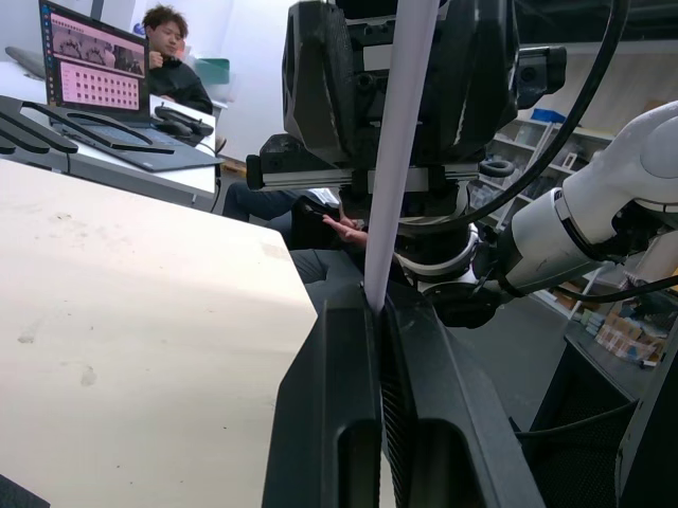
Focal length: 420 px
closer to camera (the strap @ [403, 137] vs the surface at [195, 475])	The strap @ [403, 137]
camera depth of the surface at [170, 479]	9 in
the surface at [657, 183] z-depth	9 in
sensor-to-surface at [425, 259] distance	11 in
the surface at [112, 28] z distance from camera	38 in
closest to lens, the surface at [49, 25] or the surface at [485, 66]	The surface at [485, 66]
